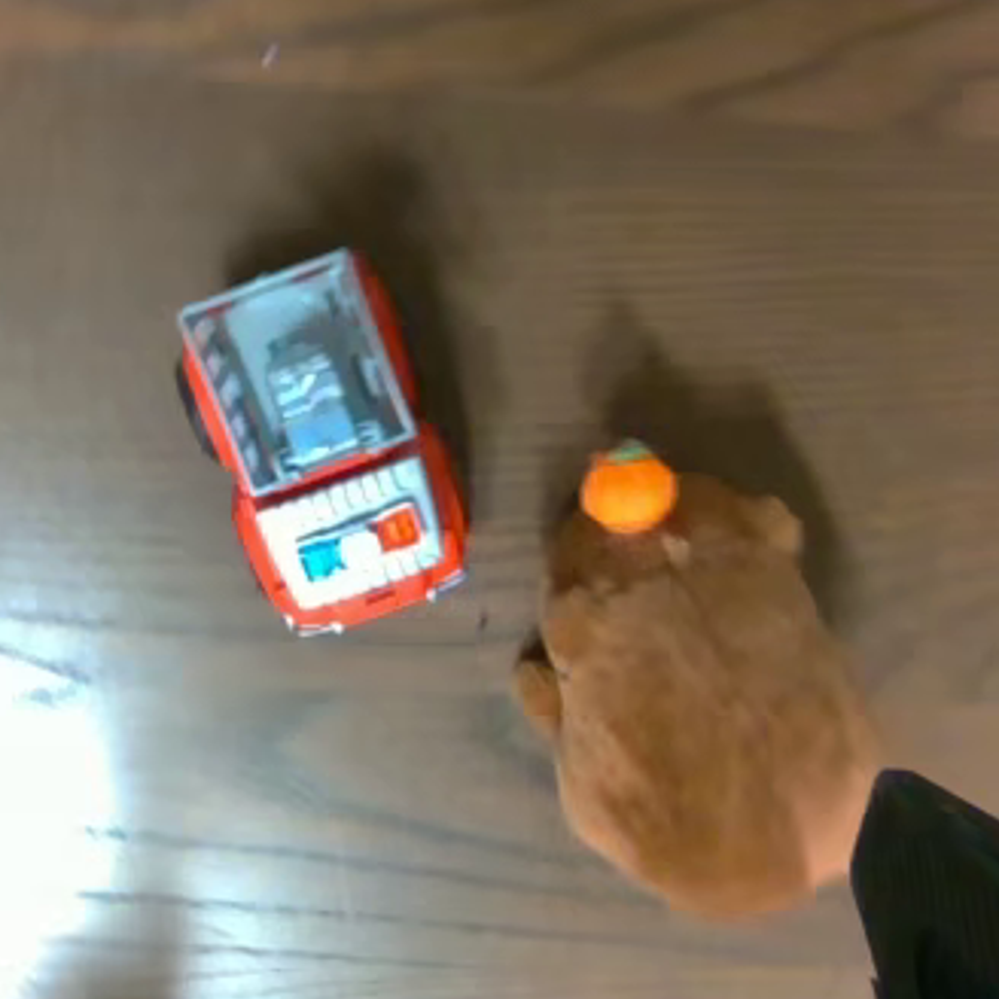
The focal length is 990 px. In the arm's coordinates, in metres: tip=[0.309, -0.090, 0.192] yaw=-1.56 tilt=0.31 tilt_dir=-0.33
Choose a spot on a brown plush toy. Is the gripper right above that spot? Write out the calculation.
Brown plush toy: at (686, 686)
Where the gripper would land: (308, 554)
Gap right in the picture ≈ 0.090 m
Gap up in the picture ≈ -0.032 m
Picture right, in the arm's axes = (cos(yaw), sin(yaw)) = (cos(-1.56), sin(-1.56)) = (0.011, -1.000)
Picture up, in the arm's axes = (-sin(yaw), cos(yaw)) = (1.000, 0.011)
Move = gap right × picture right + gap up × picture up = 0.090 × (0.011, -1.000) + (-0.032) × (1.000, 0.011) = (-0.031, -0.090) m
Goal = tip + move = (0.309, -0.090) + (-0.031, -0.090) = (0.278, -0.180) m
Distance to move = √((-0.031)² + (-0.090)²) = 0.095 m
Lined up (within 0.02 m)? 0.095 ≥ 0.02, so no
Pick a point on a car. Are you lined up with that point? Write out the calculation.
Car: at (293, 376)
Where the gripper would land: (308, 554)
Gap right in the picture ≈ -0.004 m
Gap up in the picture ≈ 0.041 m
Picture right, in the arm's axes = (cos(yaw), sin(yaw)) = (cos(-1.56), sin(-1.56)) = (0.011, -1.000)
Picture up, in the arm's axes = (-sin(yaw), cos(yaw)) = (1.000, 0.011)
Move = gap right × picture right + gap up × picture up = -0.004 × (0.011, -1.000) + 0.041 × (1.000, 0.011) = (0.041, 0.004) m
Goal = tip + move = (0.309, -0.090) + (0.041, 0.004) = (0.350, -0.086) m
Distance to move = √(0.041² + 0.004²) = 0.041 m
Lined up (within 0.02 m)? 0.041 ≥ 0.02, so no
